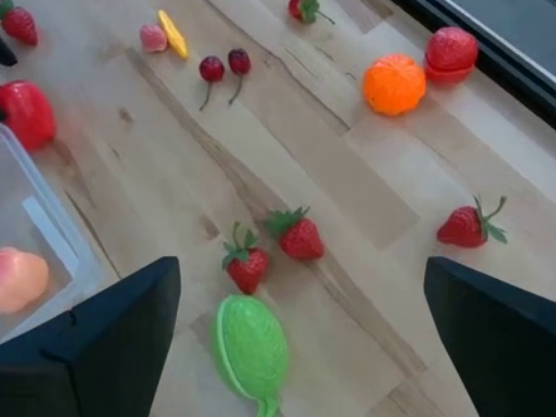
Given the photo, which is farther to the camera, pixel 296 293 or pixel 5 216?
pixel 5 216

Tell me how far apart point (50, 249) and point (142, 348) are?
0.31 metres

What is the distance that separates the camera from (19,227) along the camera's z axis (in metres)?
0.36

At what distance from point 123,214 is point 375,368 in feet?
0.78

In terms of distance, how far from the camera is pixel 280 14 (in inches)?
16.11

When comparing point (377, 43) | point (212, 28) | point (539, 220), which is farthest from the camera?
point (212, 28)

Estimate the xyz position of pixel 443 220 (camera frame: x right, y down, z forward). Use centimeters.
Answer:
(13.2, 0.9, 32.5)

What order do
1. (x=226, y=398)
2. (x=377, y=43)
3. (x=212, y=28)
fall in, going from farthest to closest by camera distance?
1. (x=212, y=28)
2. (x=377, y=43)
3. (x=226, y=398)

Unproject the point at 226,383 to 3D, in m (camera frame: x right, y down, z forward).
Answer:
(-0.035, 0.117, 0.274)

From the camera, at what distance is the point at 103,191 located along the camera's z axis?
14.20 inches

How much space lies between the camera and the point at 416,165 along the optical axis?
34.3cm

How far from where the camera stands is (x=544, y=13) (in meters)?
1.39

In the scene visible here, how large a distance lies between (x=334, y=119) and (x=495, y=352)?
11.92 inches

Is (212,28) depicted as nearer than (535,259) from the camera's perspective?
No

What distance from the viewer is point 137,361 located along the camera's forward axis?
78 millimetres

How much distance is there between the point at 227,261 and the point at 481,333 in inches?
9.19

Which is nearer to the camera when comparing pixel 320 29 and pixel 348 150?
pixel 348 150

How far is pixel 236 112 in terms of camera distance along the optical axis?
37.5 centimetres

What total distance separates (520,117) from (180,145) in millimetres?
298

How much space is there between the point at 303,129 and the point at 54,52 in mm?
279

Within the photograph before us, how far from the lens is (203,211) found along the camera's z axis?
34.6 cm

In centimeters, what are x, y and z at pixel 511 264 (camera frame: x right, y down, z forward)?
(17.7, 4.2, 30.9)

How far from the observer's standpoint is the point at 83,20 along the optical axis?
432mm
